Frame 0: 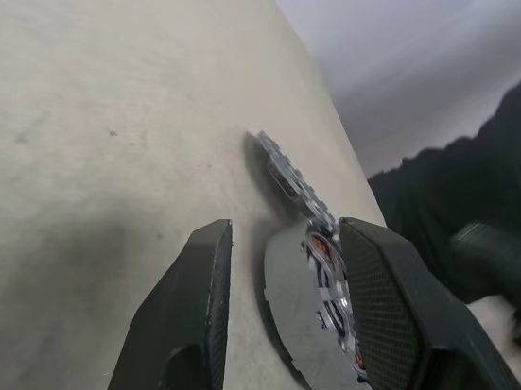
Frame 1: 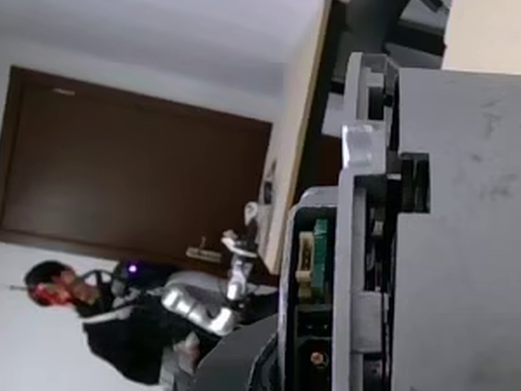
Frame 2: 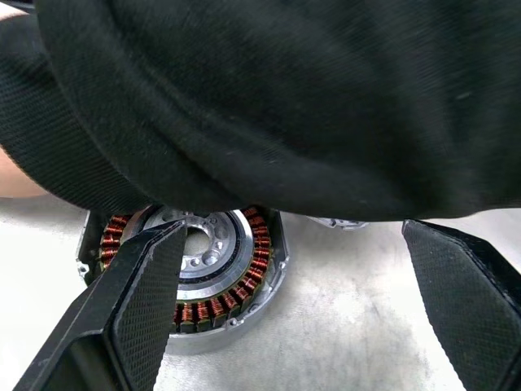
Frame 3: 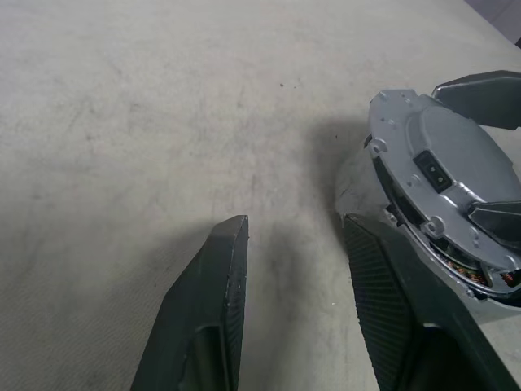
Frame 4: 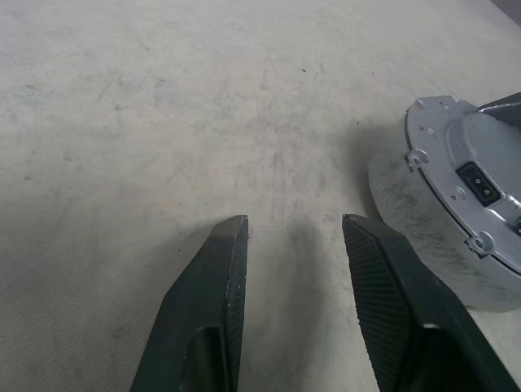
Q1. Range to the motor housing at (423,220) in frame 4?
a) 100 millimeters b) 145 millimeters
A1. a

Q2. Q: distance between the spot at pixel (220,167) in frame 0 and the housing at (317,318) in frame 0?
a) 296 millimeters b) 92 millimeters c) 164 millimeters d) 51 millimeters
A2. b

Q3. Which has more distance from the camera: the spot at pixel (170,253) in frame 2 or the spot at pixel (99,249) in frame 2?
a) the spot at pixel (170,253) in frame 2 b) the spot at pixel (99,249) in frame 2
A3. b

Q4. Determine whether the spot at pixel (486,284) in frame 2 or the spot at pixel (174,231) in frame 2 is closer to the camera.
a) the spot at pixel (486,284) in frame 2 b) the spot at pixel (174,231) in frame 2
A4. a

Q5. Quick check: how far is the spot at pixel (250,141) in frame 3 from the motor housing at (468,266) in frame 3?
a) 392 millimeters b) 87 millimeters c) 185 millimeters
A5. b

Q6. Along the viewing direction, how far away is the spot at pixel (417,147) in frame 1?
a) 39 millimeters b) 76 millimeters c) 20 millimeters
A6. b

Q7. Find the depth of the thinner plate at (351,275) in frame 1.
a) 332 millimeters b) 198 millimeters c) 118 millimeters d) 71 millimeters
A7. d

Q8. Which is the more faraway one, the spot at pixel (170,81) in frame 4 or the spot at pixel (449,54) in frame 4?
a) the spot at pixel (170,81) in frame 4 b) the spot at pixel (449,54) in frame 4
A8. b

